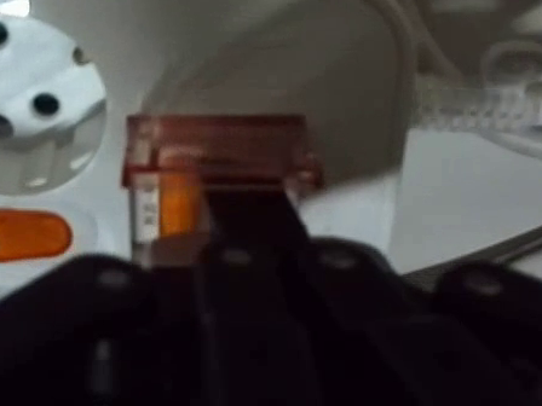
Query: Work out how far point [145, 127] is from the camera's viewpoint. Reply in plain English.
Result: The depth is 0.167 meters.
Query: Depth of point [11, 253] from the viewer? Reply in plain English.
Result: The depth is 0.183 meters.
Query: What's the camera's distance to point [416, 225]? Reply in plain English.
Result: Point [416, 225] sits about 0.237 meters away.
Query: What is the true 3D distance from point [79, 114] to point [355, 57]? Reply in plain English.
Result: About 0.059 meters, straight-line.
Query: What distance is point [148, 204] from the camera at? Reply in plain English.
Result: Roughly 0.176 meters from the viewpoint.
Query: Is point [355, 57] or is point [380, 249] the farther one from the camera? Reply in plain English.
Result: Point [380, 249], it's more distant.
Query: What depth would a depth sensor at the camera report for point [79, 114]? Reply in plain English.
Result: Its depth is about 0.184 meters.
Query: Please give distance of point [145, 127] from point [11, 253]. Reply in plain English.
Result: I get 0.043 meters.
